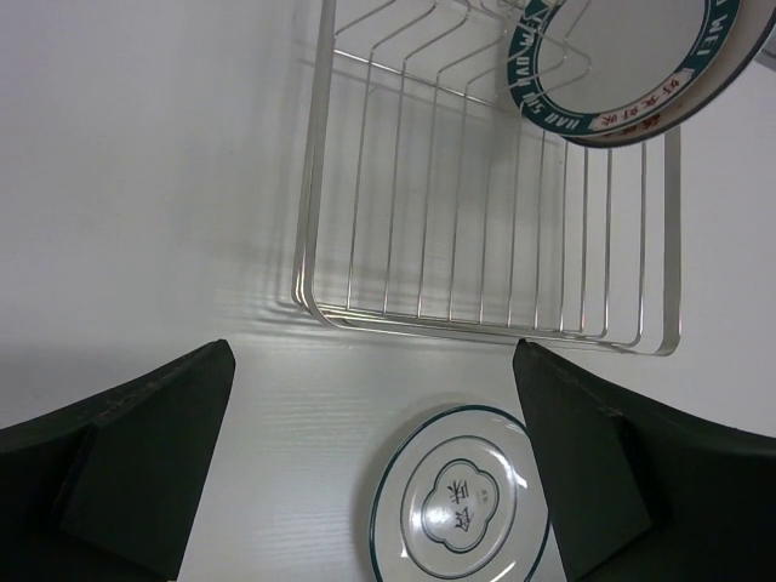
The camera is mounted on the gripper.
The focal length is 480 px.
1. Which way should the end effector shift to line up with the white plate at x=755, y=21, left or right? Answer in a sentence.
The answer is right.
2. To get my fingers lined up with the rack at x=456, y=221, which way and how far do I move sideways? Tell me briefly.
About 6.4 cm to the right, I think.
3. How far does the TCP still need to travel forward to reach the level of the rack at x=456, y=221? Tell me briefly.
23.0 cm or so.
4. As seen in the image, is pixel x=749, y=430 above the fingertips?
No.
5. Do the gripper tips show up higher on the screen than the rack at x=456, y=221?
No.
